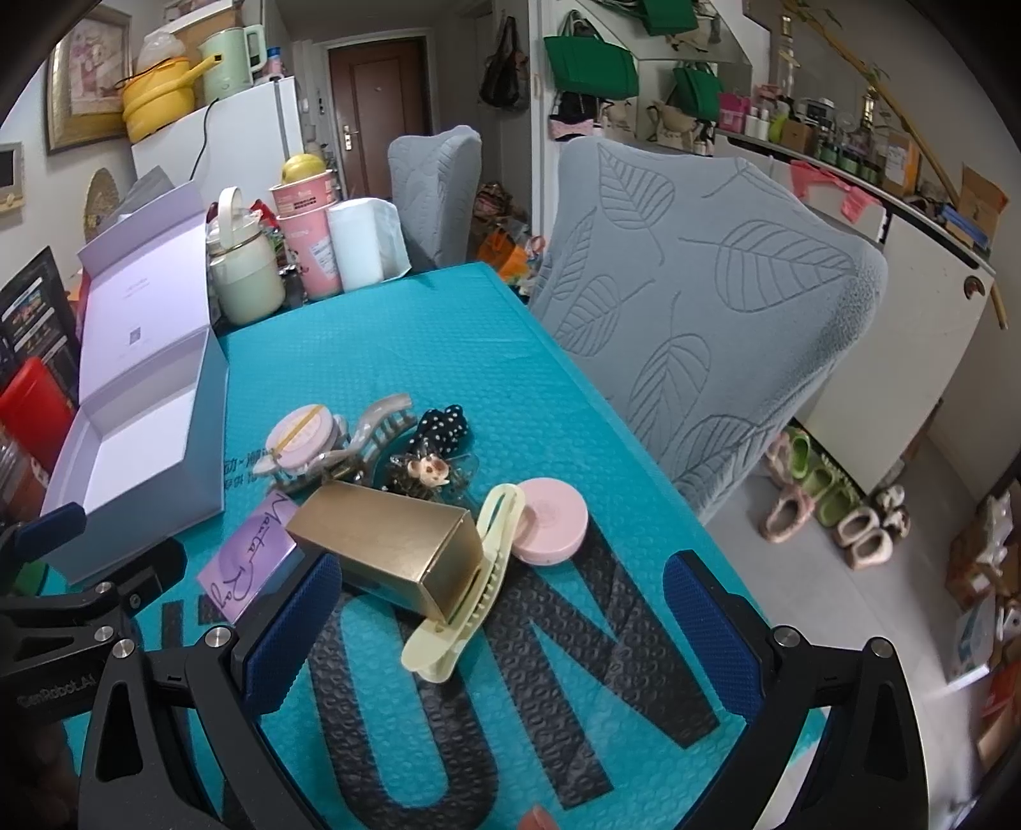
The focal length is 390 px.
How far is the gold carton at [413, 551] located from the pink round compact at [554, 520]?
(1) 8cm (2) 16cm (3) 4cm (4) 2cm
(1) 8cm
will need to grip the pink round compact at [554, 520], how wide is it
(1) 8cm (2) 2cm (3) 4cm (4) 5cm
(3) 4cm
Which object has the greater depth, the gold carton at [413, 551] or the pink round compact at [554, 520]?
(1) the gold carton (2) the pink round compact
(2) the pink round compact
